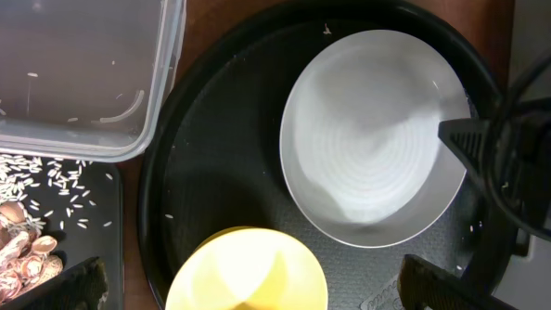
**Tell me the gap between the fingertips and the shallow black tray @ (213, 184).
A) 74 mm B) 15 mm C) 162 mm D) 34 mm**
C)

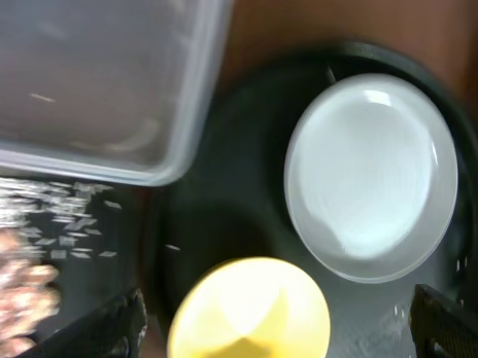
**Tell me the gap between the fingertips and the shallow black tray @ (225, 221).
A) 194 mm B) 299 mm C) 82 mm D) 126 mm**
A)

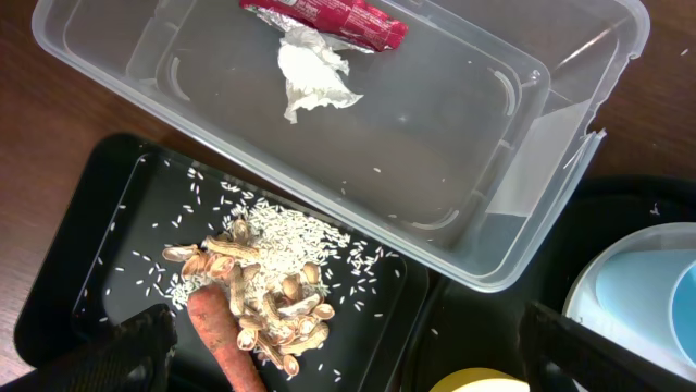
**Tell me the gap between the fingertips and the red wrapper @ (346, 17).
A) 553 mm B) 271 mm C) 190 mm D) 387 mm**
B)

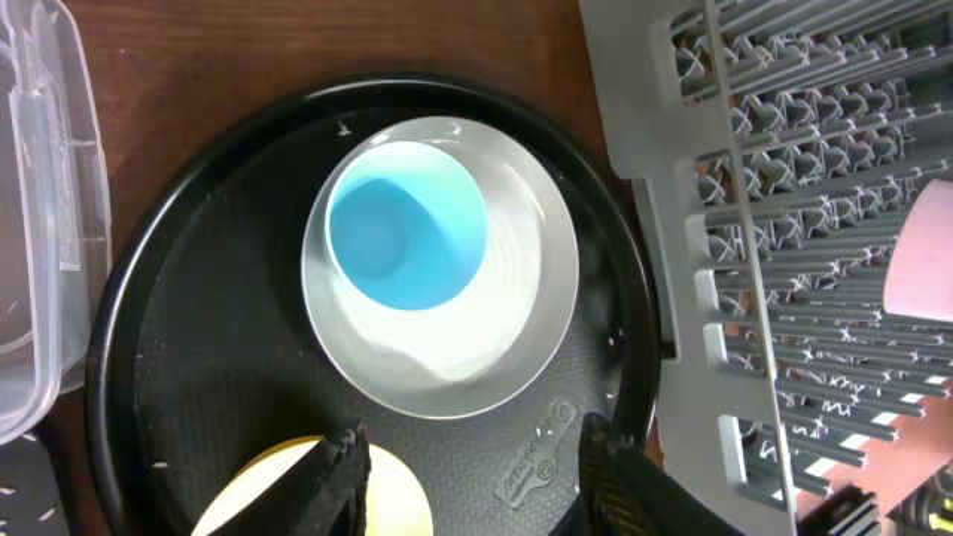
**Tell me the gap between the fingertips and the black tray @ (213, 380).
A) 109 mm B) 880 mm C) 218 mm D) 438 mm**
C)

